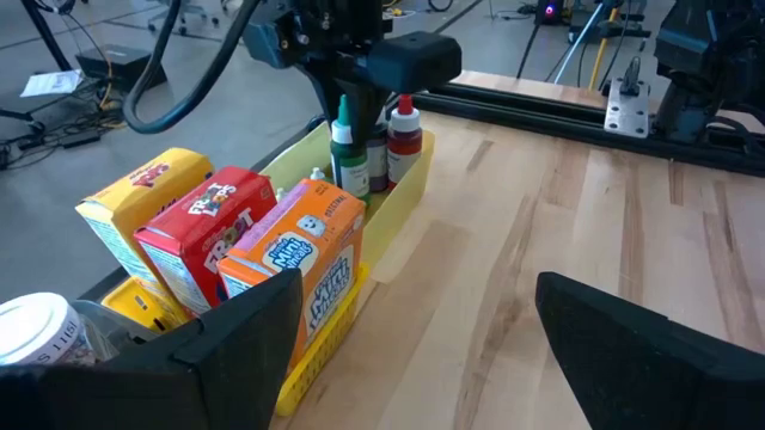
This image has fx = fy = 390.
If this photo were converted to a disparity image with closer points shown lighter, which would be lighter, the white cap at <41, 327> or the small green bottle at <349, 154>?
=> the white cap
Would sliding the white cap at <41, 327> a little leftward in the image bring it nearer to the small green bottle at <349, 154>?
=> no
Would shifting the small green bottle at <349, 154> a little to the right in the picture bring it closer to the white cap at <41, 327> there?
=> no
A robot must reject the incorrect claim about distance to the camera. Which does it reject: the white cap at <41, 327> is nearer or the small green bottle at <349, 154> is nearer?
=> the small green bottle is nearer
